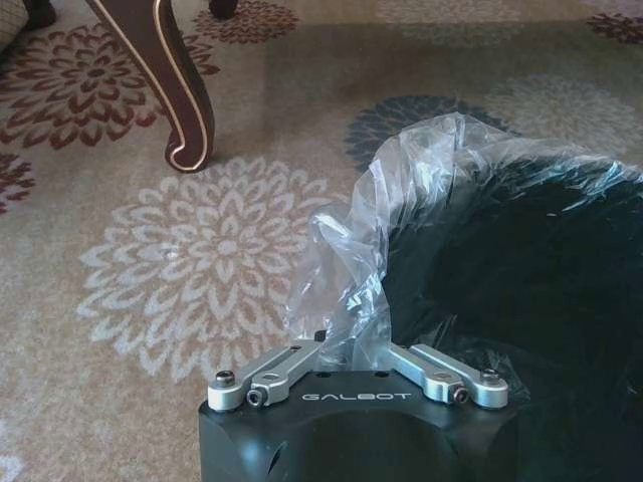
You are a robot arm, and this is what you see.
Operator: In this picture, how far from the camera is the spot at pixel (62, 183)?
Robot: 0.731 meters
Operator: Is the distance from the camera to the spot at pixel (110, 412) greater than the distance to the spot at pixel (109, 75)? True or false?
Robot: false
Operator: If I'm looking through this camera, how far away is the spot at pixel (306, 98)?
Robot: 0.920 meters
Operator: Guess how far the spot at pixel (197, 382) is from the lens.
Robot: 0.509 meters
